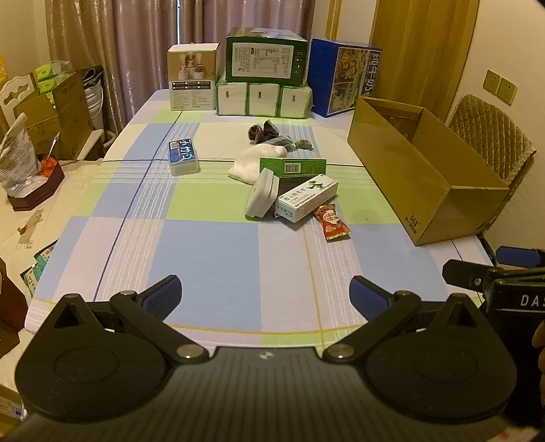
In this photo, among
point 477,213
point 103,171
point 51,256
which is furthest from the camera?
point 103,171

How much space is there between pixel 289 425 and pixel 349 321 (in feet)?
0.943

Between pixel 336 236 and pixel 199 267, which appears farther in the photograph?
pixel 336 236

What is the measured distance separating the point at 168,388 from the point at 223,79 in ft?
2.272

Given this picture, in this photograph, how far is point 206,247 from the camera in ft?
1.171

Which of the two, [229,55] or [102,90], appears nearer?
[229,55]

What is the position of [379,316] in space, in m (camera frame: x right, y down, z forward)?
(0.036, 0.032, 0.077)

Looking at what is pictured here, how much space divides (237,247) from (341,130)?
47.1 centimetres

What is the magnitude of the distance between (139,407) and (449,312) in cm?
9.3

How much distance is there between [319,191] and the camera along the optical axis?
0.409 m

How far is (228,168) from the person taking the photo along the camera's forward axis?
496mm

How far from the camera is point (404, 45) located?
699mm

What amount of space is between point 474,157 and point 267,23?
4.709 feet

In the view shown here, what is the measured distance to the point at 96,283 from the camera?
286 millimetres

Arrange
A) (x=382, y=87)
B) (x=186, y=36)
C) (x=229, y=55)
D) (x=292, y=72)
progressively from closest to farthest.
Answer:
(x=229, y=55) → (x=292, y=72) → (x=382, y=87) → (x=186, y=36)

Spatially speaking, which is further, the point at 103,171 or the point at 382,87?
the point at 382,87

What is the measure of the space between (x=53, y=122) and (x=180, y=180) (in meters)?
0.947

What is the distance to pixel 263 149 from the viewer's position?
0.460 metres

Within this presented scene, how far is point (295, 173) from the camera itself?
420 millimetres

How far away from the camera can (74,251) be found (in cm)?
31.4

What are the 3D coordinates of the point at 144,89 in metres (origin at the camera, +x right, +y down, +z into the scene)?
(-0.860, -0.886, 1.418)

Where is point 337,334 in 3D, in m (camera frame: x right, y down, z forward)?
(0.079, 0.137, 0.283)

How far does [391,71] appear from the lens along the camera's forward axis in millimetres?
781
